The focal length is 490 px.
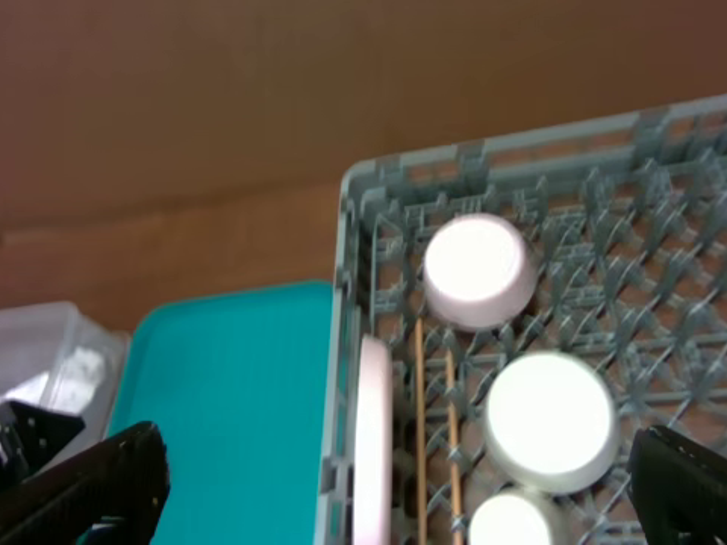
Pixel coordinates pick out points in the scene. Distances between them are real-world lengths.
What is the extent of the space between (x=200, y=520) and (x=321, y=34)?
537mm

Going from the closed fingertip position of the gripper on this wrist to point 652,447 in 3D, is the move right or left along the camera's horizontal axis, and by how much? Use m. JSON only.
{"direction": "right", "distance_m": 0.045}

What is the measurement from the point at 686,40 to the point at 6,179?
0.937m

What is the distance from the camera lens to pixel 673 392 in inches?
16.70

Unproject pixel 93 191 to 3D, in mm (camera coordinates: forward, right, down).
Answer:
(785, -415, -125)

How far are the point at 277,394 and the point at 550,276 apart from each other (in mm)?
336

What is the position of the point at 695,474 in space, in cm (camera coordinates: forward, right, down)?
(7.2, 5.1, 3.1)

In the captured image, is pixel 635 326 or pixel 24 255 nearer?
pixel 635 326

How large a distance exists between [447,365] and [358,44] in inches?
14.33

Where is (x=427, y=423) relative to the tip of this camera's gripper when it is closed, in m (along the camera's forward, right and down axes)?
(0.404, 0.060, 0.119)

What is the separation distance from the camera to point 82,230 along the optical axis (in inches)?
33.87

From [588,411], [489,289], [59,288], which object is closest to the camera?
[588,411]

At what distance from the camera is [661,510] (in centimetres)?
8.2

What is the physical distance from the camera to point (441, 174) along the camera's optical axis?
1.847 feet

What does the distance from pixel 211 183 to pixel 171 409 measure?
330mm

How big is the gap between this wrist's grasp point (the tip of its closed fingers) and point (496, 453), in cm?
34.0

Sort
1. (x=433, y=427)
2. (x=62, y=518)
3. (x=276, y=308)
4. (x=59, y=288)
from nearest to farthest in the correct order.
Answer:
1. (x=62, y=518)
2. (x=433, y=427)
3. (x=276, y=308)
4. (x=59, y=288)

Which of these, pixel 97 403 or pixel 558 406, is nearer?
pixel 558 406

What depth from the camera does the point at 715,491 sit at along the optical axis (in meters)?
0.067

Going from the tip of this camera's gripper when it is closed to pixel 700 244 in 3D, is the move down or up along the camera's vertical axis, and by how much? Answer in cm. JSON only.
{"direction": "up", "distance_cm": 6.3}

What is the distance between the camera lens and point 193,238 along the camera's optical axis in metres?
0.761

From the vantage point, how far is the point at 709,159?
49.3cm

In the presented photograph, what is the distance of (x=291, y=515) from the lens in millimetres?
504

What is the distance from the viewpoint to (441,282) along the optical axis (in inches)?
18.56

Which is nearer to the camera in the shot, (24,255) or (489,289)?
(489,289)

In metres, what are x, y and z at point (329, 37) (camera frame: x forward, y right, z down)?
(0.537, -0.036, -0.257)

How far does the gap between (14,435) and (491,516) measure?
39.0cm
